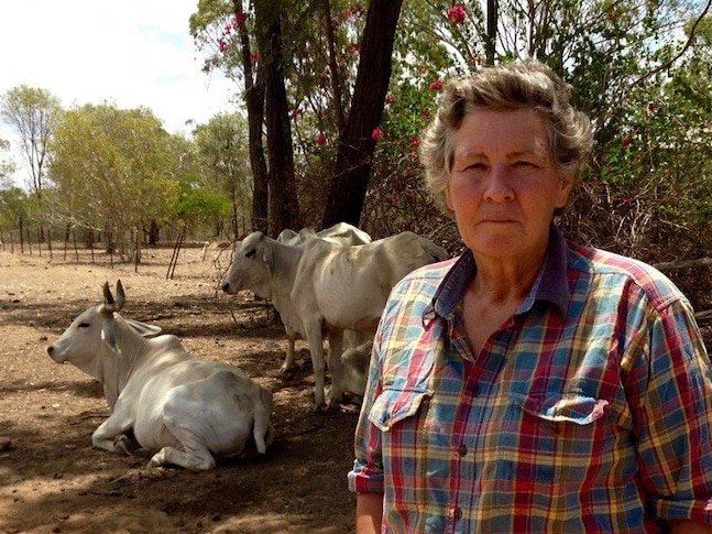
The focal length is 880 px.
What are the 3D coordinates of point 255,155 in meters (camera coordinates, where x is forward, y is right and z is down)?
(14.18, -1.60, -1.78)

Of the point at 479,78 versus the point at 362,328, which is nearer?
the point at 479,78

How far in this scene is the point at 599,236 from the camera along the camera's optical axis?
7.95 metres

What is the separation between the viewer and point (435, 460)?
5.67 feet

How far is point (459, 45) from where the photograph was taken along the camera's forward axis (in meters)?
10.3

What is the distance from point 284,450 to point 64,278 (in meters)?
17.2

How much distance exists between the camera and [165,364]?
23.3 feet

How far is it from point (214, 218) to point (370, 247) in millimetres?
42158

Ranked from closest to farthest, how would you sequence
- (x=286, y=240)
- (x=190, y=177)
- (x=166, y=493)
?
(x=166, y=493), (x=286, y=240), (x=190, y=177)

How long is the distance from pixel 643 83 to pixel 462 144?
293 inches

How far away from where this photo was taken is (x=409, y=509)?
1780 mm

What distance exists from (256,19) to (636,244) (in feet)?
16.9

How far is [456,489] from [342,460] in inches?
188

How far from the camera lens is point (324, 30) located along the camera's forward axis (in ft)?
41.8

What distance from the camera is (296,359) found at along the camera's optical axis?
10.2 meters

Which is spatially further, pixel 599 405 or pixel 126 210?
pixel 126 210

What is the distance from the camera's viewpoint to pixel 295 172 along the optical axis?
39.1 feet

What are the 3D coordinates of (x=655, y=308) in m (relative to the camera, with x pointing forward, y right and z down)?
(1.60, 0.55, 0.08)

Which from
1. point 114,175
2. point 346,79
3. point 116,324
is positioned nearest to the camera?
point 116,324

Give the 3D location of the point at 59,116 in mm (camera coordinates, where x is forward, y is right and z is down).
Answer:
(63557, -20988, -10706)

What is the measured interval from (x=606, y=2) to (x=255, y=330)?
644cm

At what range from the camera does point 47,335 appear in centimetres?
1209

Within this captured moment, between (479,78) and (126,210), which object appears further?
(126,210)
